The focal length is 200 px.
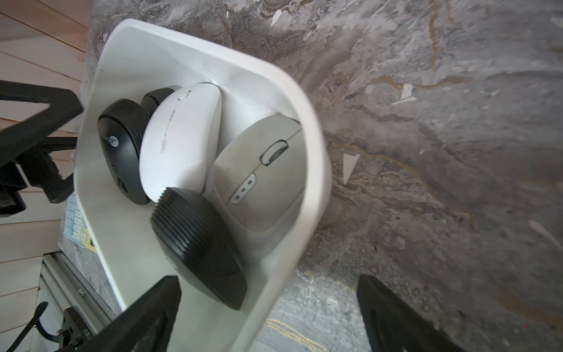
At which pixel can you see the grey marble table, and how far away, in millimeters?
[426,122], 109 millimeters

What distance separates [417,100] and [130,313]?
0.532 ft

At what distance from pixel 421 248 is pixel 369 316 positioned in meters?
0.048

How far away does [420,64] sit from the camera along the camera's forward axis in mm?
112

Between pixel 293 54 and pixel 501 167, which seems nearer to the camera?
pixel 501 167

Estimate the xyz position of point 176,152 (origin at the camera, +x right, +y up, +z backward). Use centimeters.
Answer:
(-6.4, 1.3, -13.5)

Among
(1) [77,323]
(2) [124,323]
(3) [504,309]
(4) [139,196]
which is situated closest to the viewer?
(2) [124,323]

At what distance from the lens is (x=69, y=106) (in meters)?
0.132

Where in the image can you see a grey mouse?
[262,171]

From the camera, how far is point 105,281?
0.297 meters

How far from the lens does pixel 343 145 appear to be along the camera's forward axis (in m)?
0.131

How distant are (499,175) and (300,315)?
5.30 inches

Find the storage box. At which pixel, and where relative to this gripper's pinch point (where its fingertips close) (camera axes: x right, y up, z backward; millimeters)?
[100, 100], offset (-165, 117, -96)

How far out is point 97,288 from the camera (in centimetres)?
31.2

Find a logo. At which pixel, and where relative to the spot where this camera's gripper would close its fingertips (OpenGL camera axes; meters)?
(114, 141), offset (-0.130, 0.075, -0.069)

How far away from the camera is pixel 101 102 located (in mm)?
192

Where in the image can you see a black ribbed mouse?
(194,240)

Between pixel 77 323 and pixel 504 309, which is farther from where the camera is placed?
pixel 77 323

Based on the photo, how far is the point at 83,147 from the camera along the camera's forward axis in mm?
193

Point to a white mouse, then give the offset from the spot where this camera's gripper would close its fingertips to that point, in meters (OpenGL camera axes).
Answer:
[180,136], offset (-0.063, 0.074, -0.042)

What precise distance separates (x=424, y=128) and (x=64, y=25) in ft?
2.258

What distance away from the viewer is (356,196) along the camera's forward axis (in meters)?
0.125

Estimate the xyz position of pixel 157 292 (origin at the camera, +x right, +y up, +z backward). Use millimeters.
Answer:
(-44, -44, -78)
